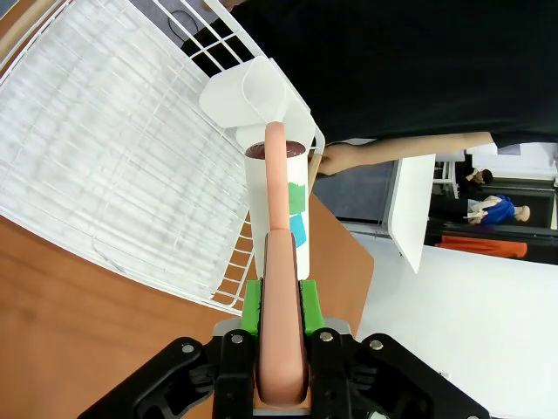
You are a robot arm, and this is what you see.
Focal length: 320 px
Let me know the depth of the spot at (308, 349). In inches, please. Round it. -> I'd estimate 4 in.
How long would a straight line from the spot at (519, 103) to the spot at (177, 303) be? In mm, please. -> I get 682 mm.
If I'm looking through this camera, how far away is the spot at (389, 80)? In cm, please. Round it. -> Around 51 cm.
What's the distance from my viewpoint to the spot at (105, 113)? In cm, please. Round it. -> About 35 cm.
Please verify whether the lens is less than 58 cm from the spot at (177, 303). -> yes
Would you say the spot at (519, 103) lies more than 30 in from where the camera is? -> no
